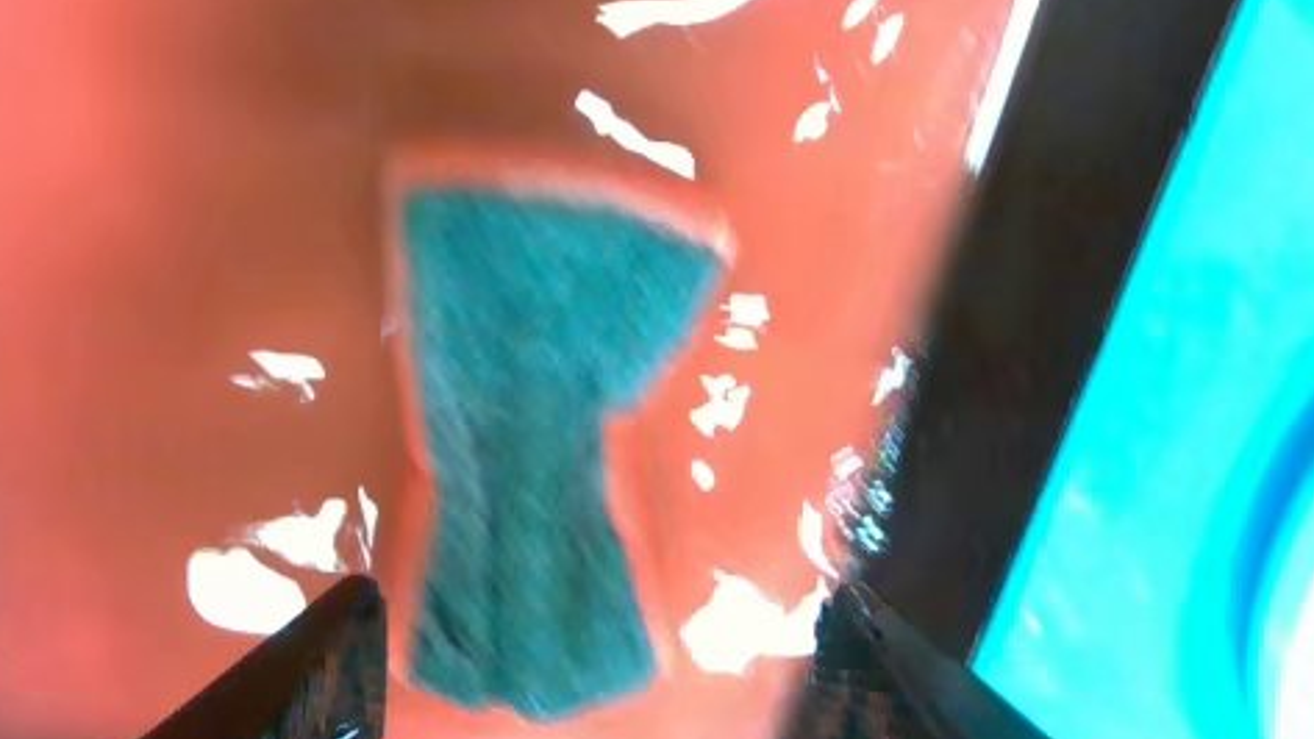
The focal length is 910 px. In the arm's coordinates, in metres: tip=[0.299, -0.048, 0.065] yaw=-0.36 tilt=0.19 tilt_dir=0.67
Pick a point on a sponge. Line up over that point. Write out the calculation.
Sponge: pixel (556, 284)
Where the gripper would land: (572, 447)
Offset right in the image ≈ -0.002 m
Offset up in the image ≈ 0.025 m
Image right, in the arm's axes = (cos(yaw), sin(yaw)) = (cos(-0.36), sin(-0.36)) = (0.936, -0.352)
Image up, in the arm's axes = (-sin(yaw), cos(yaw)) = (0.352, 0.936)
Move = offset right × image right + offset up × image up = -0.002 × (0.936, -0.352) + 0.025 × (0.352, 0.936) = (0.007, 0.024) m
Target = tip + move = (0.299, -0.048) + (0.007, 0.024) = (0.306, -0.024) m
Length of the move = √(0.007² + 0.024²) = 0.025 m
Lined up to begin with (within 0.02 m)? 0.025 ≥ 0.02, so no
